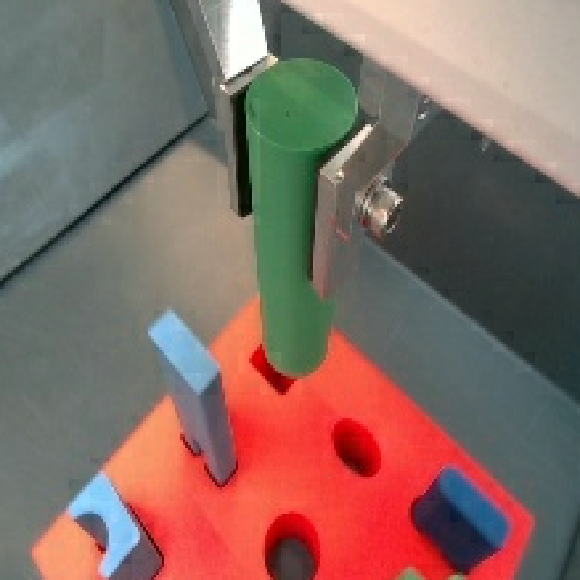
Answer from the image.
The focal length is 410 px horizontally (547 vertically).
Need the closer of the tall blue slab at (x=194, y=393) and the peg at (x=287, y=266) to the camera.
The peg.

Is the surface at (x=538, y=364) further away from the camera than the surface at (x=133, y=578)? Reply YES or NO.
YES.

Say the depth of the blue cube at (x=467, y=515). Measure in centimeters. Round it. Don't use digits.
Twenty-two centimetres.

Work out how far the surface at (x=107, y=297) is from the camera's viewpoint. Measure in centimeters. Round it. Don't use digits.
Forty centimetres.

